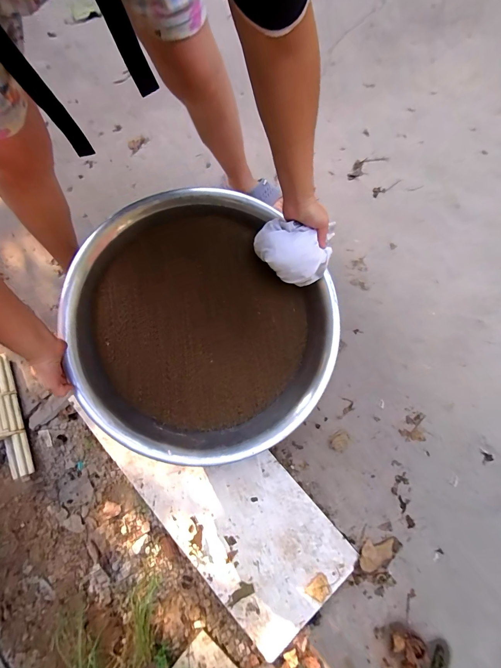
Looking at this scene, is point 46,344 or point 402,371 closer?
point 46,344

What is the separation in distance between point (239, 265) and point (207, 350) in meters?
0.21

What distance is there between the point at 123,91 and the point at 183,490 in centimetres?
141.3

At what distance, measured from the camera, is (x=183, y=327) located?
680 mm

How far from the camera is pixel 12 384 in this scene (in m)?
0.89

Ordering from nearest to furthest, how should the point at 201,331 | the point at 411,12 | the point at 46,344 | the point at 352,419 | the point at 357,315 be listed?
1. the point at 46,344
2. the point at 201,331
3. the point at 352,419
4. the point at 357,315
5. the point at 411,12

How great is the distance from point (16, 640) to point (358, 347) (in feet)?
3.84

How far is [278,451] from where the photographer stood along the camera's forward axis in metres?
0.83

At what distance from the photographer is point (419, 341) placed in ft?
2.99

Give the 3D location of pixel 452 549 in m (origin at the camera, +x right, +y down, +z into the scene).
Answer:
(0.516, 0.551, 0.772)

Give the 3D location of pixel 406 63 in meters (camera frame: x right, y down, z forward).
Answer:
(0.633, -1.095, 1.225)

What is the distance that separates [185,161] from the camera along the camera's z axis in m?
1.10

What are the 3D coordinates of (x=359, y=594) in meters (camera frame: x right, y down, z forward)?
(0.269, 0.643, 0.748)

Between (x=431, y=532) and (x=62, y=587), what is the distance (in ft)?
3.17

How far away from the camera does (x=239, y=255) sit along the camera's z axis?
68.8 centimetres

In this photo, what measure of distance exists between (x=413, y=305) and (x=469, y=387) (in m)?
0.28

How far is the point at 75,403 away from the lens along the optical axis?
2.815 ft

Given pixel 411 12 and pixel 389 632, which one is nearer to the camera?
pixel 389 632

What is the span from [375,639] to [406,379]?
0.64m

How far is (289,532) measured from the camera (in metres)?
0.77

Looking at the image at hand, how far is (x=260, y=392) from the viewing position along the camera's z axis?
2.336ft

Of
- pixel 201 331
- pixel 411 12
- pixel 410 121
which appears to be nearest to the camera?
pixel 201 331

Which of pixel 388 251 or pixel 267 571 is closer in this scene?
pixel 267 571
